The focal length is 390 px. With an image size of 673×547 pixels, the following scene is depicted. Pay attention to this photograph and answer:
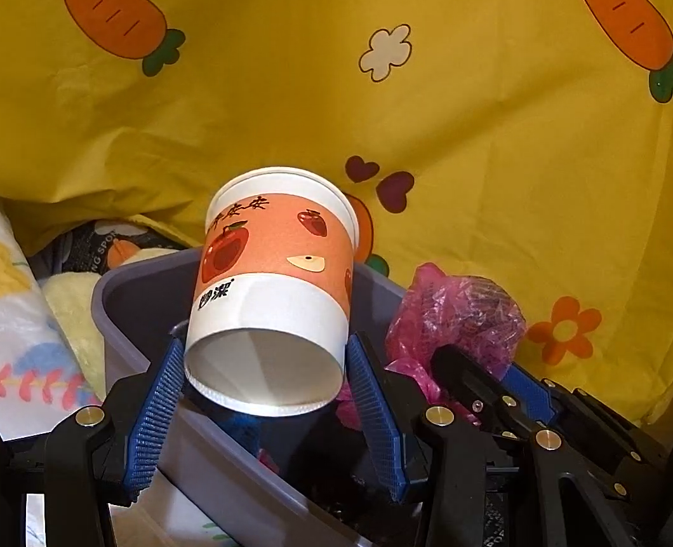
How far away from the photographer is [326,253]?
0.133m

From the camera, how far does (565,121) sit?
1.005 feet

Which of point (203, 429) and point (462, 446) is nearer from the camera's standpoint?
point (462, 446)

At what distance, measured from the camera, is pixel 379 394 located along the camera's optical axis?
92 millimetres

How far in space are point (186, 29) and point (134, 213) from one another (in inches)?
9.82

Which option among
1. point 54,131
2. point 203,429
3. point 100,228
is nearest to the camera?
point 203,429

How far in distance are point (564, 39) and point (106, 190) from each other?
21.28 inches

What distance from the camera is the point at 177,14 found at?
34.3 cm

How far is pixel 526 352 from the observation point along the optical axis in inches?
15.73

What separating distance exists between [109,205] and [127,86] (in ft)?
0.504

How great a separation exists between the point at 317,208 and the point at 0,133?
14.05 inches

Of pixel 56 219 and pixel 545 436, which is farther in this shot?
pixel 56 219

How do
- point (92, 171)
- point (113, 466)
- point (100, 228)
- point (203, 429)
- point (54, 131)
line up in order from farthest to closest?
point (100, 228) > point (92, 171) > point (54, 131) > point (203, 429) > point (113, 466)

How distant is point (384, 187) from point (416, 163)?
4.8 centimetres

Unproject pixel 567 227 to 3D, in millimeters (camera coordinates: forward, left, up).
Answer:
(340, -237, 41)

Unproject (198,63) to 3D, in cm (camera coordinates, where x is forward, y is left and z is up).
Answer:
(40.8, 16.4, 26.3)

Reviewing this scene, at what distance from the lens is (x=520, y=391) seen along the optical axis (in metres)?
0.166

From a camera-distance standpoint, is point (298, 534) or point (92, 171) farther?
point (92, 171)

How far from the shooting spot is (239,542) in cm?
17.0

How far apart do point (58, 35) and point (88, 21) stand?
3.6 centimetres

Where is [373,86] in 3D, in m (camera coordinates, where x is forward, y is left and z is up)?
(0.366, -0.044, 0.190)

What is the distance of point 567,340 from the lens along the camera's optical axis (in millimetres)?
373

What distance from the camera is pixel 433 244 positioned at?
424 mm
